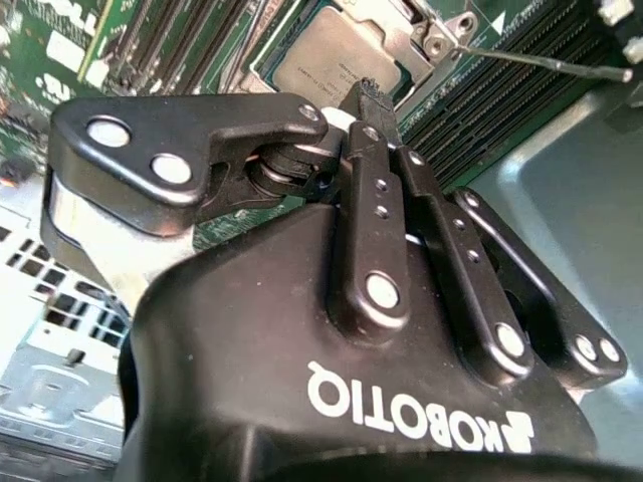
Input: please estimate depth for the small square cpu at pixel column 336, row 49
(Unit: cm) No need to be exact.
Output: The camera depth at the small square cpu at pixel column 336, row 49 is 16 cm.
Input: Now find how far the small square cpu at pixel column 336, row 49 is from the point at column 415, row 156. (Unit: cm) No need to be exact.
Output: The point at column 415, row 156 and the small square cpu at pixel column 336, row 49 are 7 cm apart.
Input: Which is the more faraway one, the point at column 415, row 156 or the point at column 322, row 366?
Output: Of the point at column 415, row 156 and the point at column 322, row 366, the one with the larger depth is the point at column 415, row 156.
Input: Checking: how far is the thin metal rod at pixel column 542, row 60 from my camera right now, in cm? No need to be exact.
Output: Measured from the camera, the thin metal rod at pixel column 542, row 60 is 12 cm away.
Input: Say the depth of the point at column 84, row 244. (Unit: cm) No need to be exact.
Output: The z-distance from the camera to the point at column 84, row 244 is 7 cm.
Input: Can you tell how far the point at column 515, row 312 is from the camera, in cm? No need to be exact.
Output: The point at column 515, row 312 sits 10 cm from the camera.
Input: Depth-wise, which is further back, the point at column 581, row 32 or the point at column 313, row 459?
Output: Comparing the point at column 581, row 32 with the point at column 313, row 459, the object at greater depth is the point at column 581, row 32.
